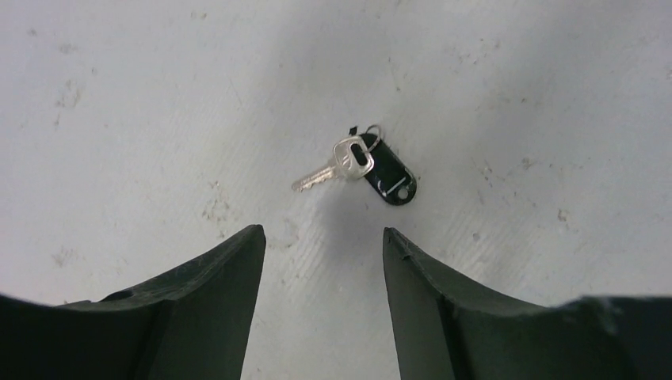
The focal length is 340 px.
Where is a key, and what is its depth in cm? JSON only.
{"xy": [344, 166], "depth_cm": 20.8}
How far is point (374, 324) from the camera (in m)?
0.211
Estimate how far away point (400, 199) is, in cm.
20.1
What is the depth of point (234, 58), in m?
0.219
